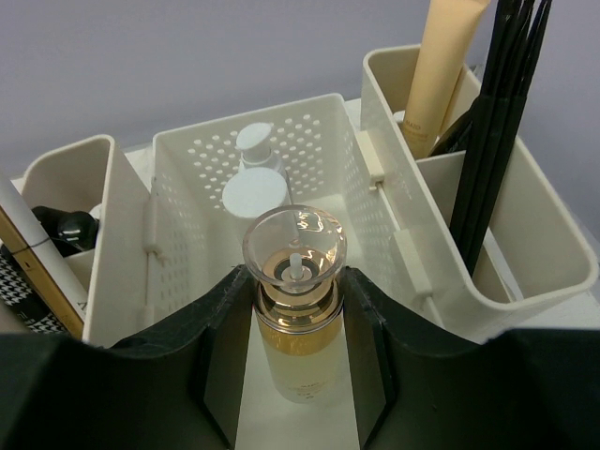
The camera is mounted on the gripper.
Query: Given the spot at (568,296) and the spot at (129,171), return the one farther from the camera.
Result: the spot at (129,171)
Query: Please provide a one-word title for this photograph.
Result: Toiletries
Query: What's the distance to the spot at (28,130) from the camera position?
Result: 36.5 cm
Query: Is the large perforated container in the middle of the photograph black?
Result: No, the perforated container is white or off-white.
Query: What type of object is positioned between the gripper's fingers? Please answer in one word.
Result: Bottle
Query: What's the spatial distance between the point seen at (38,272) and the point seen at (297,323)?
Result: 9.8 cm
